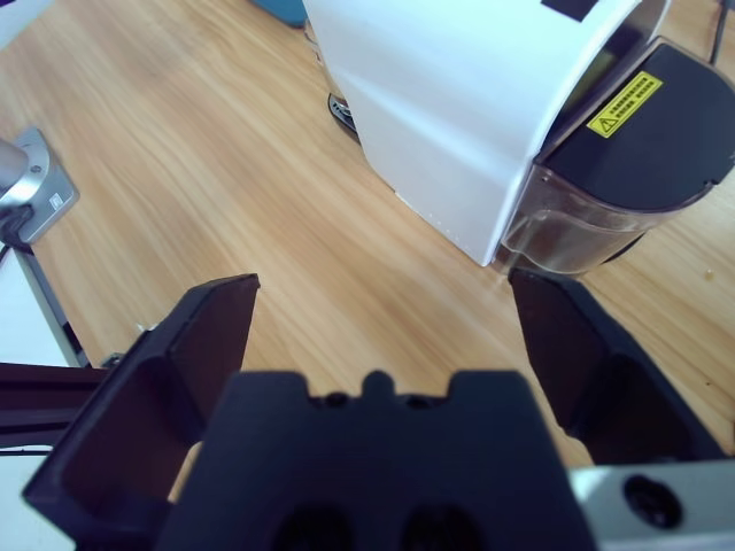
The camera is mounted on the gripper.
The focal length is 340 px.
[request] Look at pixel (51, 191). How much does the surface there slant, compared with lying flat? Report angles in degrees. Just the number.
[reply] 7
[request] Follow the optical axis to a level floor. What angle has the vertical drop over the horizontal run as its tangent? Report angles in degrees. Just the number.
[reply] 69
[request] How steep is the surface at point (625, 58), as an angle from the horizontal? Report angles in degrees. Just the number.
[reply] 12
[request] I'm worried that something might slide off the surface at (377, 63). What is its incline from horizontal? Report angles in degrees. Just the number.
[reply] 87
